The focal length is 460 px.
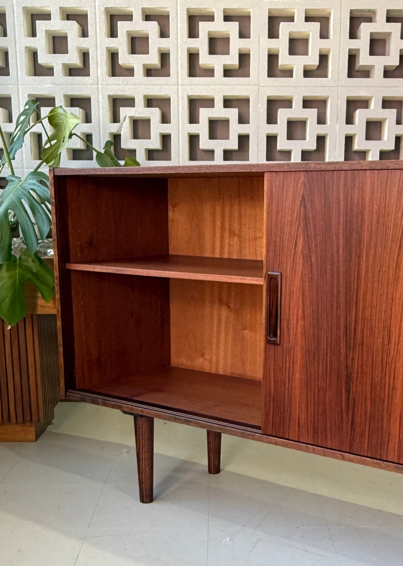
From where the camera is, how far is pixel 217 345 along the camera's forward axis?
150 centimetres

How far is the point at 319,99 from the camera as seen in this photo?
1757mm

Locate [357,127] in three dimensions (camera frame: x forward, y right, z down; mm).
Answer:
(1727, 588, -587)

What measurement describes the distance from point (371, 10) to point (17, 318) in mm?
1639

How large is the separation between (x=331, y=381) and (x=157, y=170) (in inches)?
24.7

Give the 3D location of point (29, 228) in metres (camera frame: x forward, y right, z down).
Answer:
(1.26, -0.47, -0.15)

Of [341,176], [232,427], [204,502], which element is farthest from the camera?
[204,502]

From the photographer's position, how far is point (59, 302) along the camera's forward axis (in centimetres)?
126

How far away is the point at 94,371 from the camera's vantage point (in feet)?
4.46

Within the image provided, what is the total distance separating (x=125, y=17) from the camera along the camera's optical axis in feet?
5.91

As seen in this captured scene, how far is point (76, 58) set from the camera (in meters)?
1.79

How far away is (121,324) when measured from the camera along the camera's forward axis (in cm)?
143

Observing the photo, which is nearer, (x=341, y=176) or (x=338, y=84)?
(x=341, y=176)

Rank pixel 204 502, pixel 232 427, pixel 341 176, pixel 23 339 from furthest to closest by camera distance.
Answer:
1. pixel 23 339
2. pixel 204 502
3. pixel 232 427
4. pixel 341 176

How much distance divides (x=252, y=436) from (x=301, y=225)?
1.64ft

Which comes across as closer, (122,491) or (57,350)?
(122,491)

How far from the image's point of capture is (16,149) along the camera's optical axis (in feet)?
5.17

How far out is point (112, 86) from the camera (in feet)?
5.91

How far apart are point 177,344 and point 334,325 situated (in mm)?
724

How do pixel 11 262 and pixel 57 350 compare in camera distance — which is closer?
pixel 11 262

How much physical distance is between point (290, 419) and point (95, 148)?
1.35 metres

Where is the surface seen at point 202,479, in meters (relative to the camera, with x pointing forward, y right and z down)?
(1.50, 0.00, 0.64)

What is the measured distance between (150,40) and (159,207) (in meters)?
0.71
